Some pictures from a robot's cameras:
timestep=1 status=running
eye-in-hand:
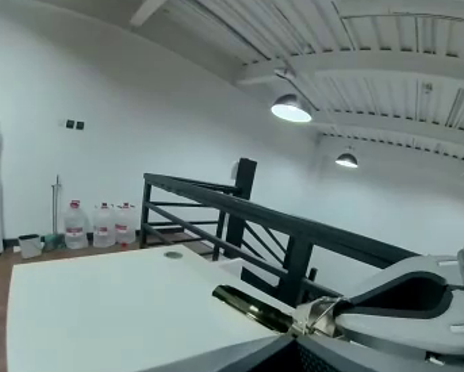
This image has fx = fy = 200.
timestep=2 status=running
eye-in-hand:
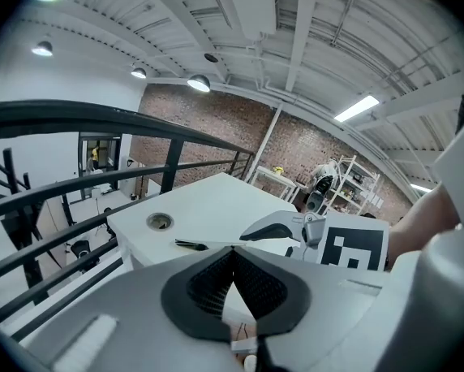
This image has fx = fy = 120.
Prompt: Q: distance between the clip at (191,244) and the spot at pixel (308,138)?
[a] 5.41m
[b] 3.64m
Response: [b] 3.64m

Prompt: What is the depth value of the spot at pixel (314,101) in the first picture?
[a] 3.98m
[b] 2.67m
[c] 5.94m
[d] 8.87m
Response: [a] 3.98m

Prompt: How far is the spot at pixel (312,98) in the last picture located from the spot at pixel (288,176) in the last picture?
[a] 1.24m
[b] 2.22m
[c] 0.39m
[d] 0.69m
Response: [b] 2.22m

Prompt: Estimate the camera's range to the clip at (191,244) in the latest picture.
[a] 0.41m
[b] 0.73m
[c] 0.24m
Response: [c] 0.24m

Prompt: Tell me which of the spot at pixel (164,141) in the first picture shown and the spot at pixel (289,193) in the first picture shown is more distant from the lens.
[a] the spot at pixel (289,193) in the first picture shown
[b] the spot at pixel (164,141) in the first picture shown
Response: [a] the spot at pixel (289,193) in the first picture shown

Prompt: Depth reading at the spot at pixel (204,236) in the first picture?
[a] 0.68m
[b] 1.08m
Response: [b] 1.08m

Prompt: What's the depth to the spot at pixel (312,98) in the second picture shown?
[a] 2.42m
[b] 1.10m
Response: [a] 2.42m

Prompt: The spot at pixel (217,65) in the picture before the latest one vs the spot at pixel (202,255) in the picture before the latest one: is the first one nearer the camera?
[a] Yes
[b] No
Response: [b] No

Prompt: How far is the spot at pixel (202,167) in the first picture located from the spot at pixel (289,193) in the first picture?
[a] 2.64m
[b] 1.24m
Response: [a] 2.64m

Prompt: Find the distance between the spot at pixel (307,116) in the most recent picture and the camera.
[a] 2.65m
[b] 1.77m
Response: [a] 2.65m

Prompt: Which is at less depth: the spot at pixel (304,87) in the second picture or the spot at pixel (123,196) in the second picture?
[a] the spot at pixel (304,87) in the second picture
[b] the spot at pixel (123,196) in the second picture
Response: [a] the spot at pixel (304,87) in the second picture

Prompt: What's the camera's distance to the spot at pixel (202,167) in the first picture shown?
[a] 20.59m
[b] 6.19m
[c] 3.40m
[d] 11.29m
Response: [c] 3.40m

